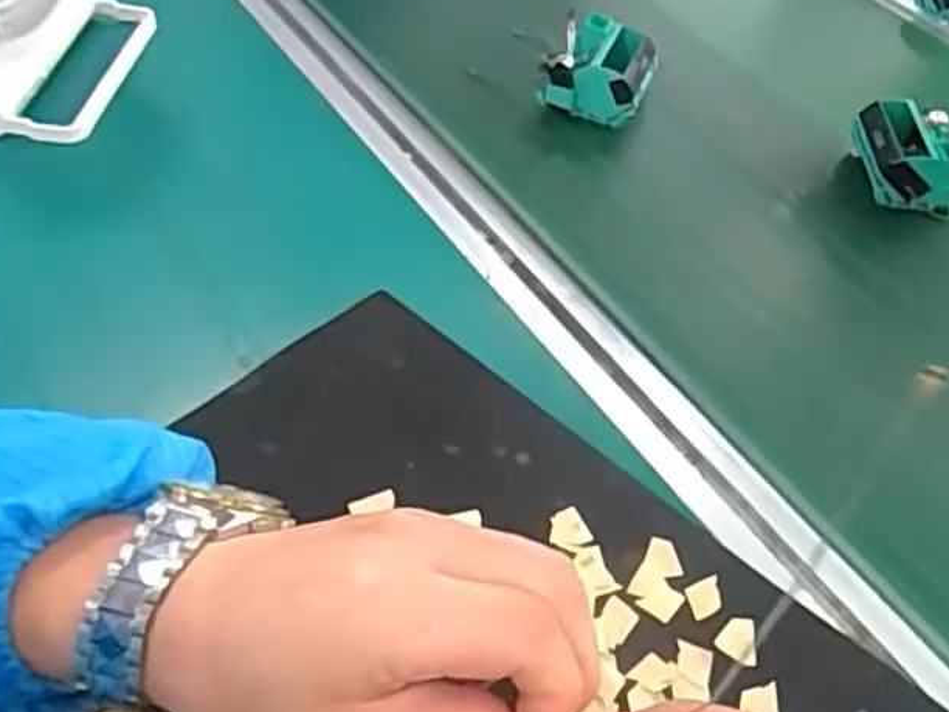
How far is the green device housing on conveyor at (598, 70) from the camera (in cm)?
59.0
